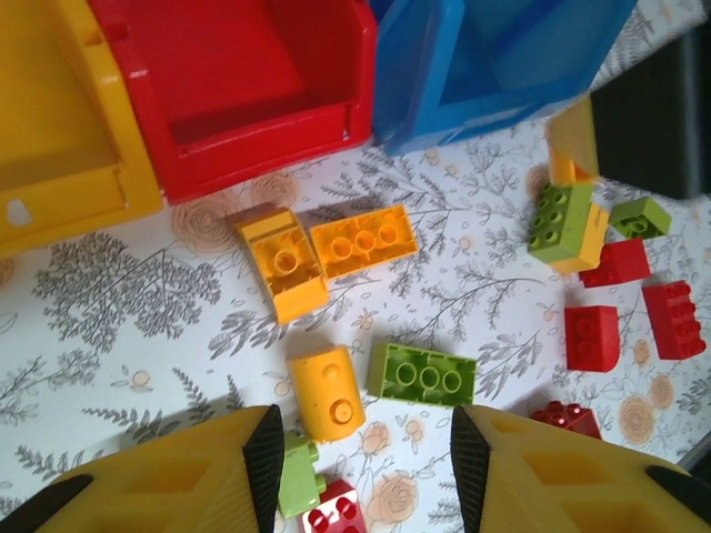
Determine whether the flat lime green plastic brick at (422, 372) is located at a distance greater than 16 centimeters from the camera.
Yes.
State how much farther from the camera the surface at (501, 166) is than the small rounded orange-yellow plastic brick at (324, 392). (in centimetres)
11.0 centimeters.
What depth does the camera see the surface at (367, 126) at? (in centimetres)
25.0 centimeters.
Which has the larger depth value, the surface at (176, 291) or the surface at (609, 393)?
The surface at (609, 393).
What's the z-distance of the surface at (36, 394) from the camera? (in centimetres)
20.1 centimeters.
